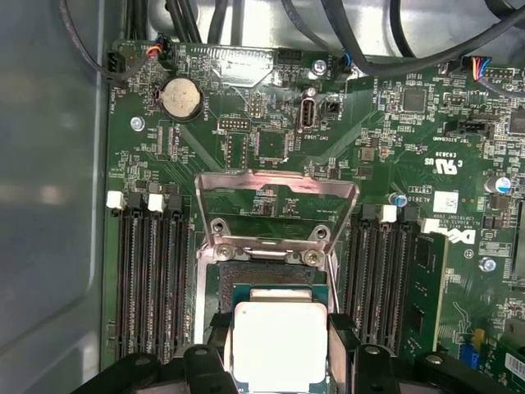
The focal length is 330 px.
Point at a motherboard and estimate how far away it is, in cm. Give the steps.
Location: (254, 147)
Edge pixels: (107, 203), (519, 227)
Apparent size = sqrt((519 - 107)**2 + (227 - 203)**2) = 413 px
Actual size ~ 22.2 cm
Distance = focal length * actual size / apparent size = 330 * 22.2 / 413 = 17.7 cm
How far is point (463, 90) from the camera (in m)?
0.174
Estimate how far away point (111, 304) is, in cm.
18.3
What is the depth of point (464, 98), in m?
0.175
